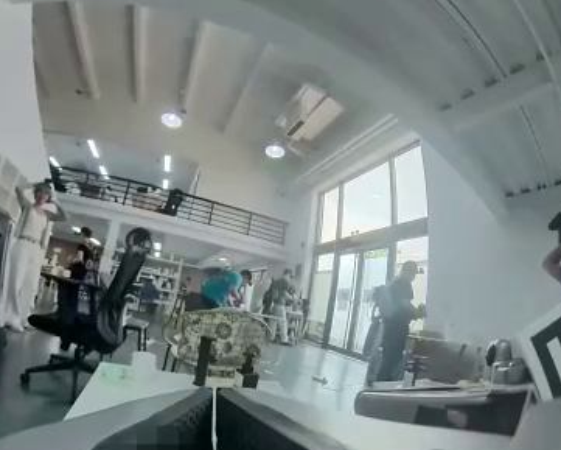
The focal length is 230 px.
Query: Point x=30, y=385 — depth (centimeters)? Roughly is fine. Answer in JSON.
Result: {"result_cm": 64}
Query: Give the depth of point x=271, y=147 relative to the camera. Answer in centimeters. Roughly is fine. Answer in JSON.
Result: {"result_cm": 638}
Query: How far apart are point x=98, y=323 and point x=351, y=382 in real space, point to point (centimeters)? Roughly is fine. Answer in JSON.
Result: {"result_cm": 319}
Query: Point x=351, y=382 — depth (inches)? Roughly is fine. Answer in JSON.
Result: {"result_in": 111}
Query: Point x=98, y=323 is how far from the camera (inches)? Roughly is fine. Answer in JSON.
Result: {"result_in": 37}
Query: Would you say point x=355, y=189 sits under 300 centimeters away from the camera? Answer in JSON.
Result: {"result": false}
